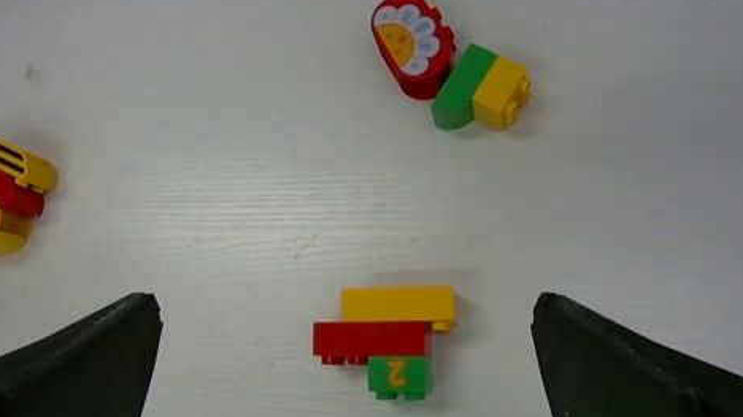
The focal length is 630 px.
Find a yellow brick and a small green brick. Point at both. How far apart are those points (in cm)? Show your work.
Yellow brick: at (402, 302), depth ≈ 34.5 cm
Small green brick: at (451, 107), depth ≈ 36.8 cm
Difference in the image plane ≈ 11.6 cm
Depth difference = 36.8 − 34.5 = 2.3 cm
Straight-line distance = √(difference in the image plane² + depth difference²) = √(11.6² + 2.3²) = 11.8 cm
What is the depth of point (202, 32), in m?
0.460
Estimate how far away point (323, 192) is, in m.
0.406
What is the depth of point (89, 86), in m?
0.474
